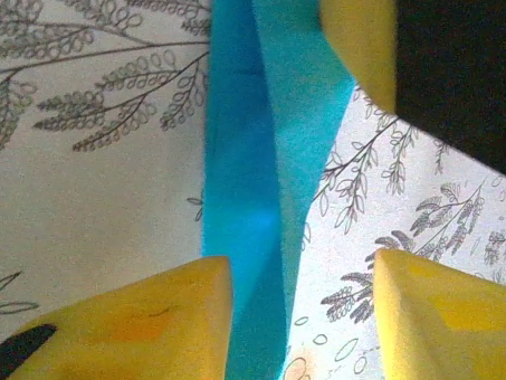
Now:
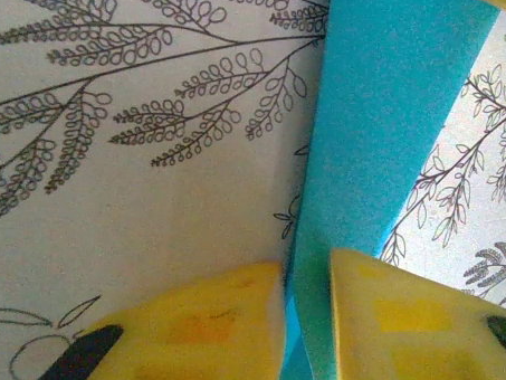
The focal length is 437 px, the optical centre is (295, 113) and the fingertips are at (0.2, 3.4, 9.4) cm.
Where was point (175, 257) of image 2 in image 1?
[95, 237]
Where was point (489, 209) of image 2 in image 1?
[385, 200]
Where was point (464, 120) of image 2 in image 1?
[357, 120]
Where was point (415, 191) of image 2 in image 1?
[318, 182]
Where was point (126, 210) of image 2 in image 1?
[48, 191]
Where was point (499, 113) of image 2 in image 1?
[388, 116]
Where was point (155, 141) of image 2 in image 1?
[77, 128]
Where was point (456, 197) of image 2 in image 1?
[354, 188]
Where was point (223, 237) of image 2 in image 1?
[141, 218]
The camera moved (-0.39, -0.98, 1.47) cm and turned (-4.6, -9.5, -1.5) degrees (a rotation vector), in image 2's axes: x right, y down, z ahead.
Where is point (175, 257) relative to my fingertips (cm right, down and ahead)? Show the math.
In image 1: (95, 237)
Lens distortion: small
Without the rotation = (95, 237) rotated by (4.6, 9.5, 1.5) degrees = (177, 190)
Shift in y = 190 - 257 = -67 px
Pixels from centre = 190 - 113 = 77 px
Depth = (focal length · move down - pixels from centre · move ahead) / shift = (437 · (-0.98) - 77 · 1.47) / (-67) = (-428.26 - 113.19) / (-67) = -541.45 / (-67) = 8.1 cm
Right of the camera = (x - centre x) · depth / focal length = (175 - 295) · 8.1 / 437 = -2.2 cm
Down from the camera = (y - centre y) · depth / focal length = (257 - 113) · 8.1 / 437 = 2.7 cm
From the fingertips = (right, down, depth) - fingertips = (-2.2, 2.7, 8.1) - (0.2, 3.4, 9.4) = (-2.4, -0.7, -1.3) cm
Between the fingers? maybe
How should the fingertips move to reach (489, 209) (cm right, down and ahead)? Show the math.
In image 1: (385, 200)
Lens distortion: small
Without the rotation = (385, 200) rotated by (4.6, 9.5, 1.5) degrees = (460, 171)
Shift in y = 171 - 209 = -38 px
Pixels from centre = 171 - 113 = 58 px
Depth = (focal length · move down - pixels from centre · move ahead) / shift = (437 · (-0.98) - 58 · 1.47) / (-38) = (-428.26 - 85.26) / (-38) = -513.52 / (-38) = 13.5 cm
Right of the camera = (x - centre x) · depth / focal length = (489 - 295) · 13.5 / 437 = 6.0 cm
Down from the camera = (y - centre y) · depth / focal length = (209 - 113) · 13.5 / 437 = 3.0 cm
From the fingertips = (right, down, depth) - fingertips = (6.0, 3.0, 13.5) - (0.2, 3.4, 9.4) = (5.8, -0.4, 4.1) cm
Between the fingers? no
